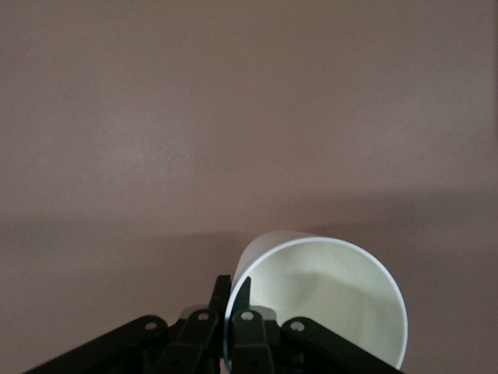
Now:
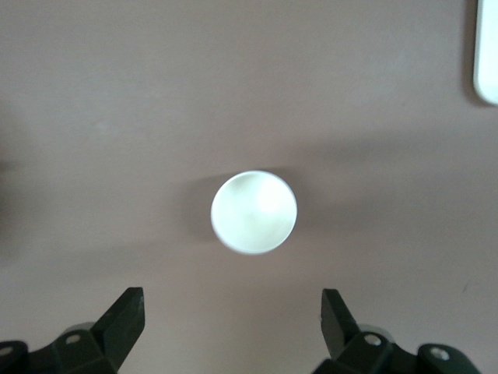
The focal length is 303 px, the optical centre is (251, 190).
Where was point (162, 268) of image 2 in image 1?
hidden
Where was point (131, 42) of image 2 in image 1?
[86, 73]
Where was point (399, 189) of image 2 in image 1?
[412, 274]
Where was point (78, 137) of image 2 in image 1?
[12, 177]
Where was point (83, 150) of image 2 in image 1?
[15, 193]
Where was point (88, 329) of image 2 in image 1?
on the gripper
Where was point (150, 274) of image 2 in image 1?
hidden
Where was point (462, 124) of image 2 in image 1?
out of view
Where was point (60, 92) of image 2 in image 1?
out of view
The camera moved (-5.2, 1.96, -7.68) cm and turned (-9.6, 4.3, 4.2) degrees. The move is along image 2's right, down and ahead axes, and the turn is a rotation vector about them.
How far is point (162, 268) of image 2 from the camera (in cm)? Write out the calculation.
Same point in image 1: hidden, so can't triangulate
Depth by eye ≈ 36.9 cm
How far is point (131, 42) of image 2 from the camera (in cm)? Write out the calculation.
Same point in image 1: (86, 73)
Lens distortion: small
With the camera's turn undone = (86, 73) rotated by (9.6, -4.3, -4.2) degrees = (28, 18)
Disparity in x = 28 − 131 = -103 px
Pixels from centre = 28 − 251 = -223 px
Depth = (focal length × move right − pixels from centre × move ahead) / disparity = (303 × (-5.2) − (-223) × (-7.68)) / (-103) = (-1575.6 − 1712.64) / (-103) = -3288.24 / (-103) = 31.9 cm
